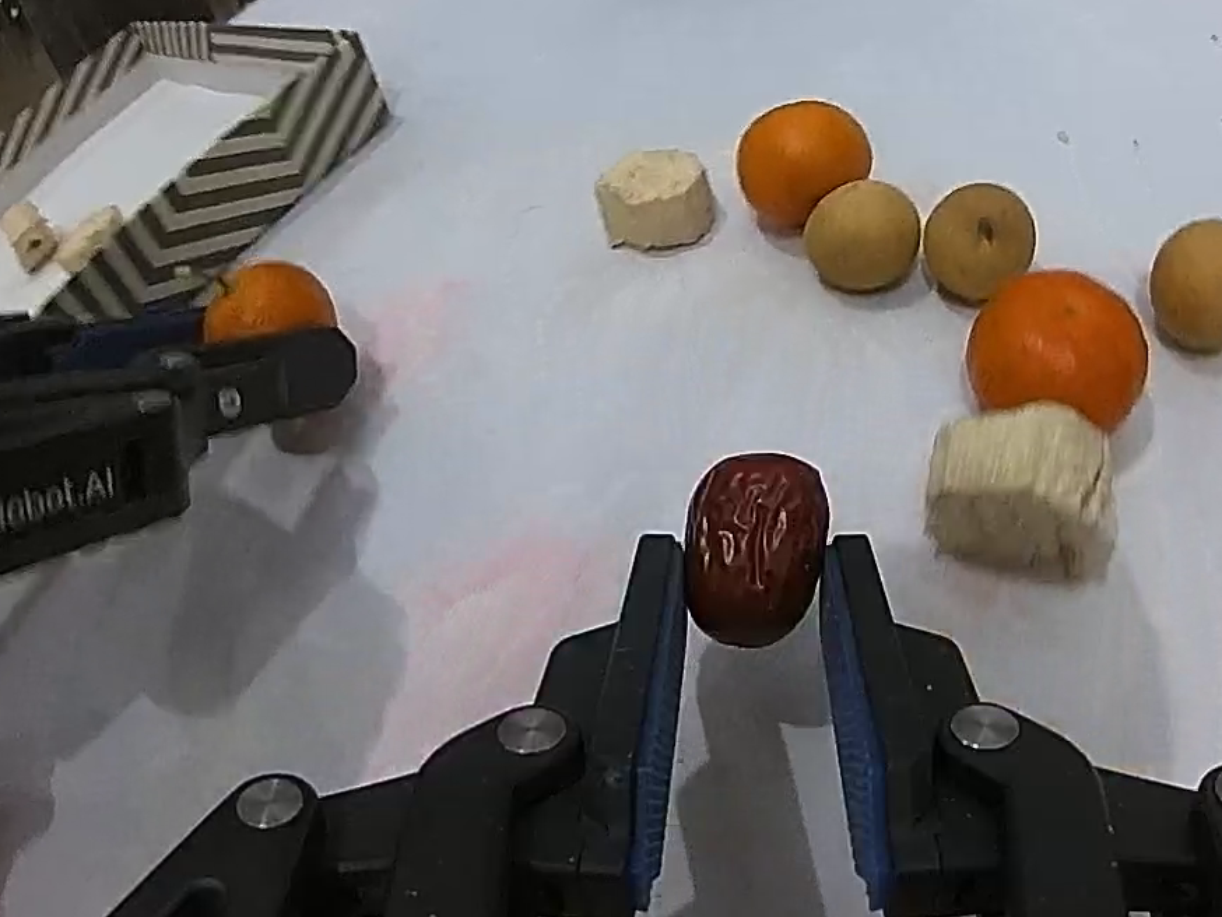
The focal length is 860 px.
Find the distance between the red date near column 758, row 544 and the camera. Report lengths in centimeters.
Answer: about 11.4 cm
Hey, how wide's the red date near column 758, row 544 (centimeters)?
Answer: about 1.9 cm
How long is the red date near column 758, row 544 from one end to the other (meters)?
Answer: about 0.028 m
